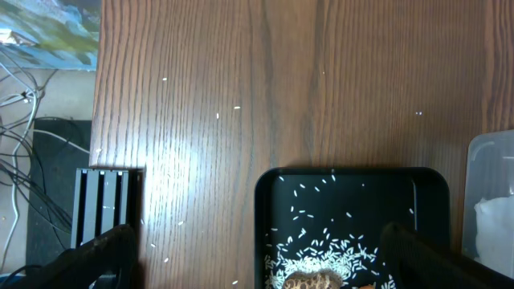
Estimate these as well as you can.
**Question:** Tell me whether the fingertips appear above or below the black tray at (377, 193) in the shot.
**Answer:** below

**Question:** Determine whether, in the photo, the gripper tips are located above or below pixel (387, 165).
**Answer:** below

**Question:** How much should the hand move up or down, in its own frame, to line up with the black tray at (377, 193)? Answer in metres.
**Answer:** 0.102 m down

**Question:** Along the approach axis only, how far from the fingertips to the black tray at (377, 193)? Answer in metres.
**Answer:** 0.163 m

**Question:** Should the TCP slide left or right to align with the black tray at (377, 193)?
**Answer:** right

